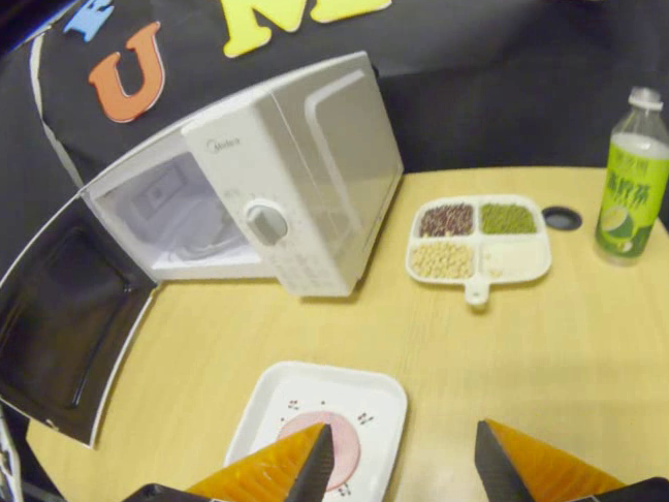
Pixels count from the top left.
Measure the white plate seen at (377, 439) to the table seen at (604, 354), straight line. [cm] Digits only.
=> 20.6
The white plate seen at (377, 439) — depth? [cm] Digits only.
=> 20.9
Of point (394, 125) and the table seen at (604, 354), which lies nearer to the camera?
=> table seen at (604, 354)
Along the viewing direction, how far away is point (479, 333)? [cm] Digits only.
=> 26.0
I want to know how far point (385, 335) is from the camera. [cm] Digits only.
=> 29.7
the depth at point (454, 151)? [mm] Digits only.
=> 531
